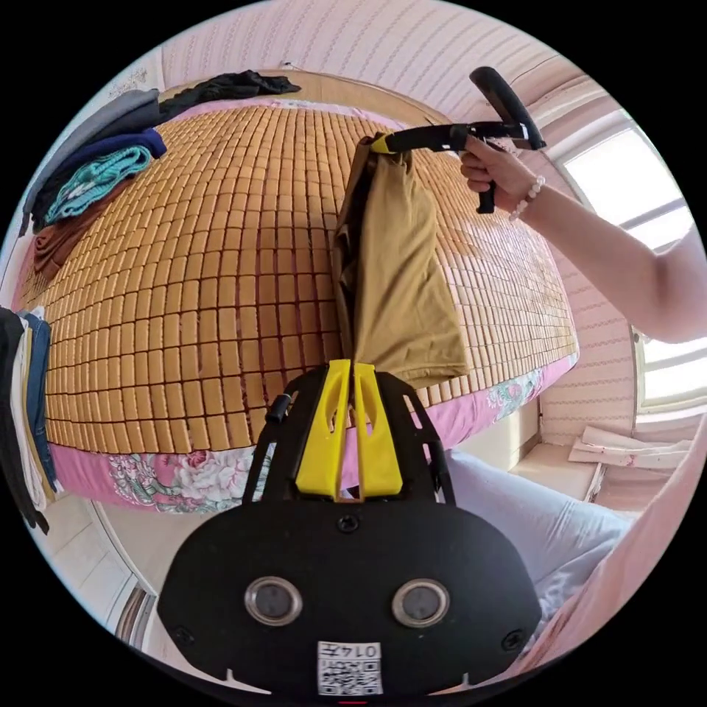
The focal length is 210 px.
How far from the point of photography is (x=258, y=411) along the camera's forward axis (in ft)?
0.777

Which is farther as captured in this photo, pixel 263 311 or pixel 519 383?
pixel 519 383

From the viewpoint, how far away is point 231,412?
22.3cm

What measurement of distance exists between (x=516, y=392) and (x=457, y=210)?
1.724 ft

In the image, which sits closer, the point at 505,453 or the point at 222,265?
the point at 222,265

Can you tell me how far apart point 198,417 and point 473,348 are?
474mm

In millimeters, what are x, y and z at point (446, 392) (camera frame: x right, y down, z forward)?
(159, 57, 342)

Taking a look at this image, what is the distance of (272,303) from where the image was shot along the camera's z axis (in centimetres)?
25.8

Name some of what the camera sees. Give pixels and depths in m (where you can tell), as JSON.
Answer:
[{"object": "mat", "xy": [199, 279], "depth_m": 0.222}, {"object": "yellow long sleeve", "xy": [401, 272]}]

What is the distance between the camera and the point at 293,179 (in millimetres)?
289

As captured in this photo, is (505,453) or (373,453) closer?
(373,453)

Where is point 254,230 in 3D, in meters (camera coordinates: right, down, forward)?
(-0.153, -0.194, 0.256)

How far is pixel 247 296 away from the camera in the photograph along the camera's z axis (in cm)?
24.6

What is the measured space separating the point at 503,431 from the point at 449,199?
1.562m

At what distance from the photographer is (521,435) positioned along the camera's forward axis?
1388mm

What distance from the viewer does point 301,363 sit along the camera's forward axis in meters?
0.263

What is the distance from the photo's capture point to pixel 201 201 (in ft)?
0.745

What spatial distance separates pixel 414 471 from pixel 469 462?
16.36 inches
